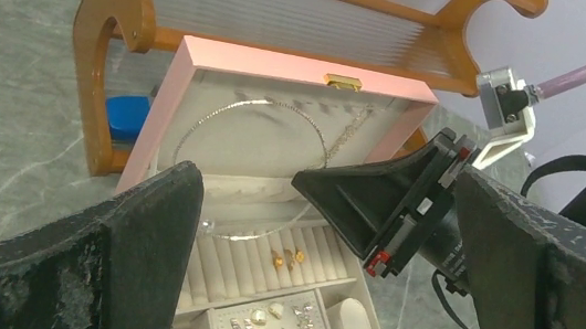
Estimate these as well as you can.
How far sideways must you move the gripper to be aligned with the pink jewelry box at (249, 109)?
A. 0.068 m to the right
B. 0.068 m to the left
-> B
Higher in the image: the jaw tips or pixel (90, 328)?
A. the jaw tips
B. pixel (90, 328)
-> A
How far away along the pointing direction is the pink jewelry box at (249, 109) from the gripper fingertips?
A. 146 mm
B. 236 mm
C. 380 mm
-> A
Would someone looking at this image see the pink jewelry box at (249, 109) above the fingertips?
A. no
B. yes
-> B
